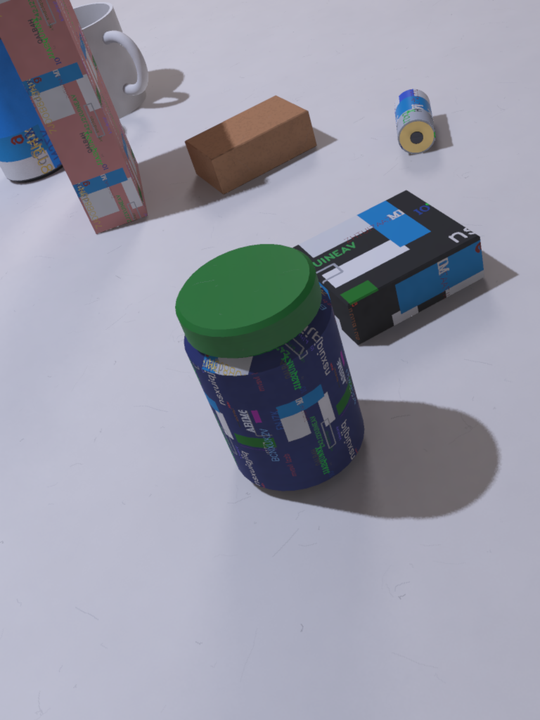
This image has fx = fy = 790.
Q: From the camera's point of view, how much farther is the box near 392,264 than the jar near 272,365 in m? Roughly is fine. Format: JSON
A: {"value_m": 0.11}
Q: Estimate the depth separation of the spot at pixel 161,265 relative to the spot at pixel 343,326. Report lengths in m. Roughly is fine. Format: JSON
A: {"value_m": 0.11}
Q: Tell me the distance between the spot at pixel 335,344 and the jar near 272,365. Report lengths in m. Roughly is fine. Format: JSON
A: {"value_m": 0.03}
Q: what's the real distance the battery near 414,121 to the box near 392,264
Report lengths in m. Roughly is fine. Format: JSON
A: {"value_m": 0.17}
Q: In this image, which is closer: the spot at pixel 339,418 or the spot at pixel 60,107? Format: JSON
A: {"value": "spot at pixel 339,418"}
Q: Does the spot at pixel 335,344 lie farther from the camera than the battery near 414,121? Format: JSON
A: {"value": false}
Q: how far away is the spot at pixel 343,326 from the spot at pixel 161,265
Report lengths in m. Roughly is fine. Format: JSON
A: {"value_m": 0.16}
